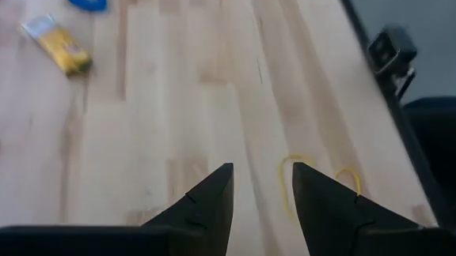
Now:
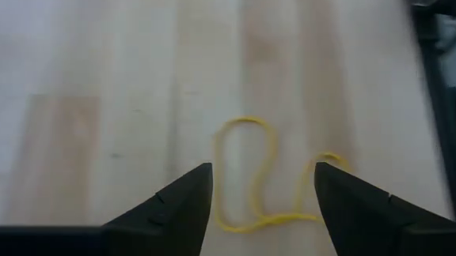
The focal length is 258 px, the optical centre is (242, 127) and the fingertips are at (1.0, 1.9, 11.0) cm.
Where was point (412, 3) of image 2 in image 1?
[374, 71]
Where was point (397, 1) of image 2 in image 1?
[364, 69]
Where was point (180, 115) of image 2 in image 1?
[254, 159]
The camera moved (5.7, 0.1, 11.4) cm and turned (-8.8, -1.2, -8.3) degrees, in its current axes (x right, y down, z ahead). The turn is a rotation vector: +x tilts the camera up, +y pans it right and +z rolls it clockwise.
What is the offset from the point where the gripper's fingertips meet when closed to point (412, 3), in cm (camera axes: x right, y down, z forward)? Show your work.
Match in image 1: (374, 71)
Lens distortion: small
With the camera's turn undone = (374, 71) rotated by (8.8, 1.2, 8.3) degrees = (397, 49)
Disparity in y = 49 − 3 = 46 px
Pixels from centre = 49 − 127 = -78 px
Depth = (focal length × move down − pixels from centre × move ahead) ÷ disparity = (258 × 0.1 − (-78) × 11.4) ÷ 46 = (25.8 − (-889.2)) ÷ 46 = 915 ÷ 46 = 19.9 cm
Right of the camera ≈ 13.3 cm
Down from the camera ≈ -9.7 cm
From the fingertips = (right, down, depth) − fingertips = (13.3, -9.7, 19.9) − (1.0, 1.9, 11.0) = (12.3, -11.6, 8.9) cm
Between the fingers? no
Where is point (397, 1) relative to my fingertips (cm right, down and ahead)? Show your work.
Match in image 1: (364, 69)
Lens distortion: small
With the camera's turn undone = (364, 69) rotated by (8.8, 1.2, 8.3) degrees = (387, 45)
Disparity in y = 45 − 1 = 44 px
Pixels from centre = 45 − 127 = -82 px
Depth = (focal length × move down − pixels from centre × move ahead) ÷ disparity = (258 × 0.1 − (-82) × 11.4) ÷ 44 = (25.8 − (-934.8)) ÷ 44 = 960.6 ÷ 44 = 21.8 cm
Right of the camera ≈ 13.3 cm
Down from the camera ≈ -10.9 cm
From the fingertips = (right, down, depth) − fingertips = (13.3, -10.9, 21.8) − (1.0, 1.9, 11.0) = (12.3, -12.8, 10.8) cm
Between the fingers? no
